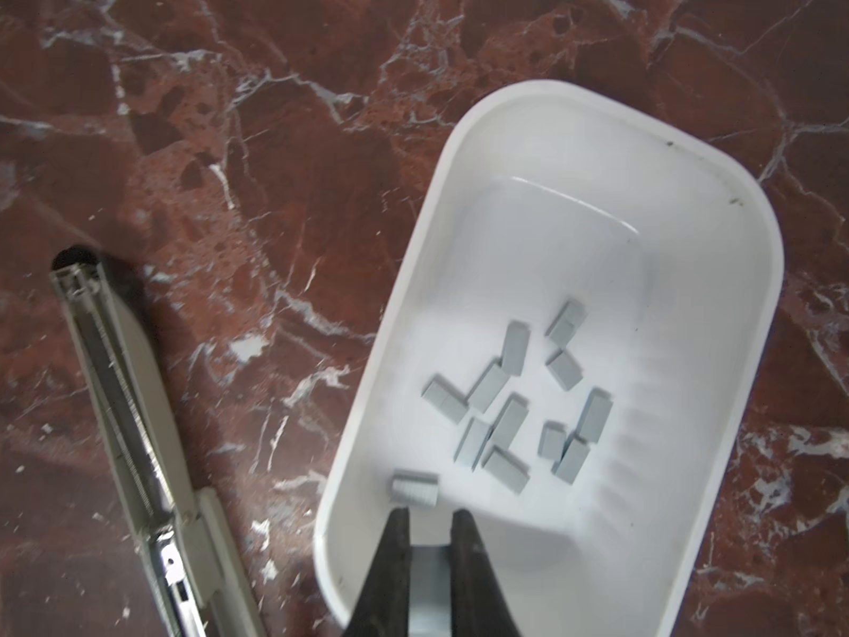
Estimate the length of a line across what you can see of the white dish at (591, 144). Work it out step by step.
True span: about 16.5 cm
Edge pixels: (380, 327), (733, 444)
Apparent span = sqrt((733 - 380)^2 + (444 - 327)^2) = 372 px
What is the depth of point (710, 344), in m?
0.181
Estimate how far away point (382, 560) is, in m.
0.073
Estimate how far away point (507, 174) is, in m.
0.212
